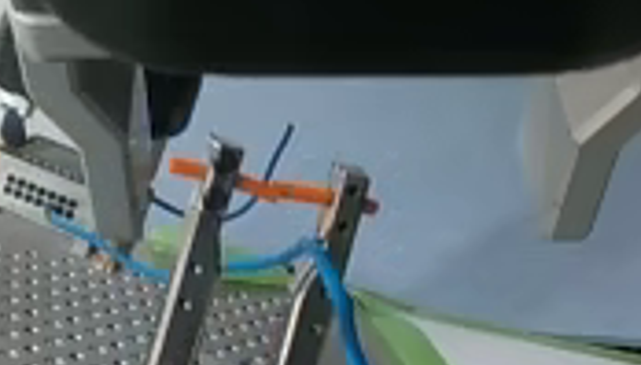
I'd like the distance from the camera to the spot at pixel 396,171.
91.5 centimetres.
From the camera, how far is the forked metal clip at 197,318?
20.4 centimetres.
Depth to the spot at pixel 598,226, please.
91.6 centimetres.
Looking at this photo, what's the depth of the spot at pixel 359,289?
74.1 centimetres.
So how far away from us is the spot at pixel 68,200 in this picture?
36.6 centimetres.
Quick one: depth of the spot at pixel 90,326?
53.3 centimetres.
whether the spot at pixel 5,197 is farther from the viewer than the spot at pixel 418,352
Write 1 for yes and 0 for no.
0
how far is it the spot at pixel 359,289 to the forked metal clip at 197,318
54.1 centimetres.
